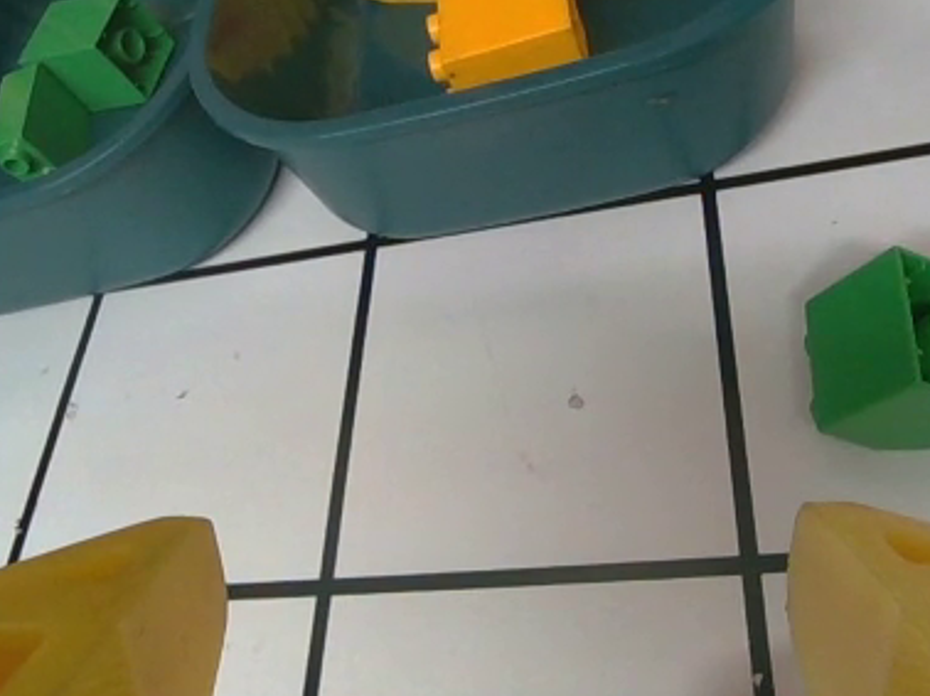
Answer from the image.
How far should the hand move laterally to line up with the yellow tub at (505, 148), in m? It comes to 0.004m right.
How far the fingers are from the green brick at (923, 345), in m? About 0.133m straight-line.
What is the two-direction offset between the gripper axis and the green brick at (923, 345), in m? You'd move 0.087m right and 0.039m down.
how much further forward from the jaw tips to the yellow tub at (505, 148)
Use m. About 0.148m along the axis.
